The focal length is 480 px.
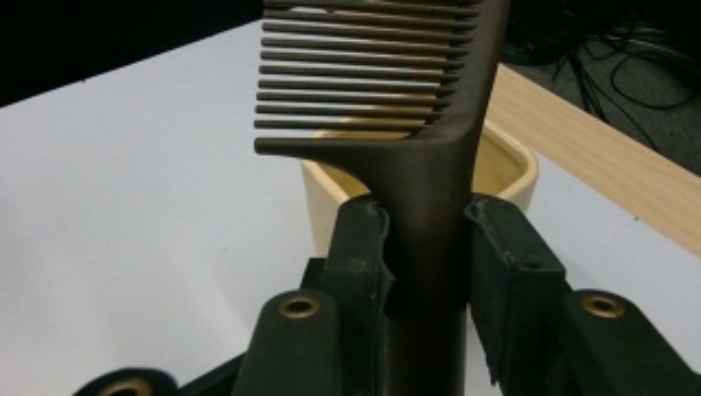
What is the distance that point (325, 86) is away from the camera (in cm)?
9.3

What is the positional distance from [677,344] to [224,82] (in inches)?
15.55

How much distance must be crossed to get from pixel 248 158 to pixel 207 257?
3.60 inches

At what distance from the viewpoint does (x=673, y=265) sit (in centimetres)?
28.0

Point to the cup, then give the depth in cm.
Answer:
[502,167], 21.2 cm

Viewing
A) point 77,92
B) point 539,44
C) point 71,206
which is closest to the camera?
point 71,206

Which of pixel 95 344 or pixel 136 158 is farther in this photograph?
pixel 136 158

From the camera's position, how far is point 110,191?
13.89 inches

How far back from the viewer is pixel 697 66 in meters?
1.437

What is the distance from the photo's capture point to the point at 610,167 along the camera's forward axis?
37.0 centimetres

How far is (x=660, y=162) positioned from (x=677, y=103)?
52.61 inches

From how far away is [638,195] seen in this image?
349 millimetres

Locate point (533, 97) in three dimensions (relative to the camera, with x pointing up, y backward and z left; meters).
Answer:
(0.095, -0.437, -0.172)

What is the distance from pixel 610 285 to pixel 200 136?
1.032 feet

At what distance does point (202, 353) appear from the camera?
26.4 cm

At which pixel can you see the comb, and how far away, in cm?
(421, 108), 9.2 cm

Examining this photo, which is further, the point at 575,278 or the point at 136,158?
the point at 136,158

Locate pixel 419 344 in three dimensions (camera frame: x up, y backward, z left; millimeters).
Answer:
(-28, -90, -13)

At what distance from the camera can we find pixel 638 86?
58.72 inches
